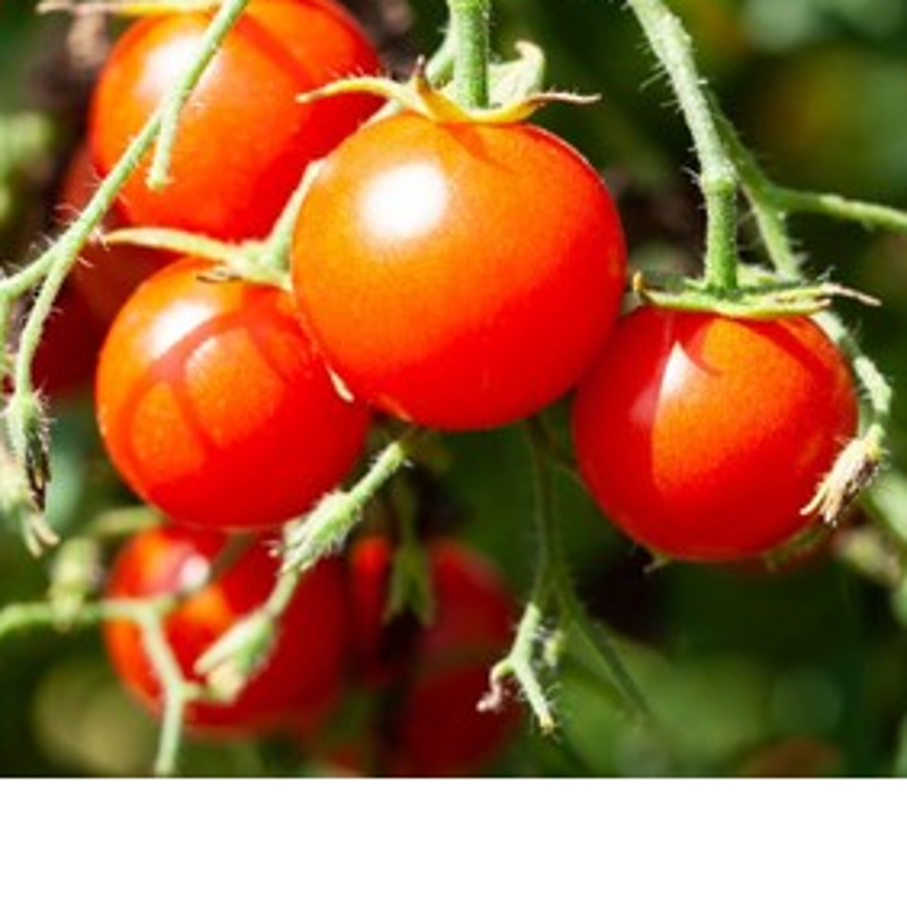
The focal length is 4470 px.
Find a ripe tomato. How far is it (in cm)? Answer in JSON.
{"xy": [458, 268], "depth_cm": 37.4}
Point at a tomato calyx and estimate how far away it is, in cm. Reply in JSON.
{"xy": [448, 107], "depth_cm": 38.2}
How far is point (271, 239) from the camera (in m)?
0.40
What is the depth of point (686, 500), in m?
0.39
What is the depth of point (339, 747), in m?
0.51
